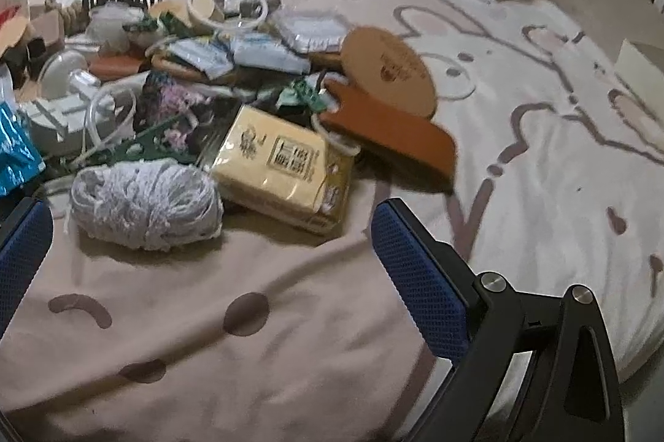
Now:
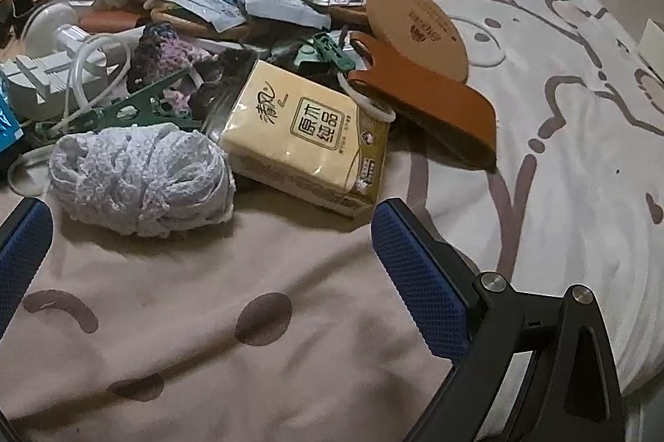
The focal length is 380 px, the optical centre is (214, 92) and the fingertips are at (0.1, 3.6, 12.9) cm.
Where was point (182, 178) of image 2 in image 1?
[180, 202]
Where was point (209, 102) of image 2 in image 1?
[202, 140]
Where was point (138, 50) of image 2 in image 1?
[142, 96]
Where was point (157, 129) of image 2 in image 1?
[160, 163]
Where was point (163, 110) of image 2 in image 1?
[164, 147]
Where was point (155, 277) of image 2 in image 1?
[158, 283]
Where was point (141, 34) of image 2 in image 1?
[144, 82]
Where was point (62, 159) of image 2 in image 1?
[82, 187]
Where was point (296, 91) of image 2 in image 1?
[273, 132]
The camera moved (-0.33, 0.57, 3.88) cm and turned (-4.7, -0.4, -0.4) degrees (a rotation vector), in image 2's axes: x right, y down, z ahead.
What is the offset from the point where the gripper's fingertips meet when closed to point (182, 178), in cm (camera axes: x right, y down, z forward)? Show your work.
Match in image 1: (180, 202)
Lens distortion: small
Corrected for the turn = (180, 202) rotated by (4.7, 0.4, 0.4) degrees = (183, 169)
Disparity in y = 169 - 178 = -9 px, too small to triangulate
Depth by eye ~ 14.0 cm
Right of the camera = (x - centre x) * depth / focal length = (182 - 214) * 14.0 / 380 = -1.2 cm
Down from the camera = (y - centre y) * depth / focal length = (178 - 92) * 14.0 / 380 = 3.2 cm
From the fingertips = (right, down, depth) - fingertips = (-1.2, 3.2, 14.0) - (0.1, 3.6, 12.9) = (-1.3, -0.4, 1.1) cm
If I closed now, would that point be between the fingertips? maybe
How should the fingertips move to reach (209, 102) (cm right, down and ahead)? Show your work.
Match in image 1: (202, 140)
Lens distortion: small
Corrected for the turn = (202, 140) rotated by (4.7, 0.4, 0.4) degrees = (205, 109)
Disparity in y = 109 - 102 = 7 px, too small to triangulate
Depth by eye ~ 19.5 cm
Right of the camera = (x - centre x) * depth / focal length = (209 - 214) * 19.5 / 380 = -0.3 cm
Down from the camera = (y - centre y) * depth / focal length = (102 - 92) * 19.5 / 380 = 0.5 cm
From the fingertips = (right, down, depth) - fingertips = (-0.3, 0.5, 19.5) - (0.1, 3.6, 12.9) = (-0.4, -3.1, 6.6) cm
If I closed now, would that point be between the fingertips? no
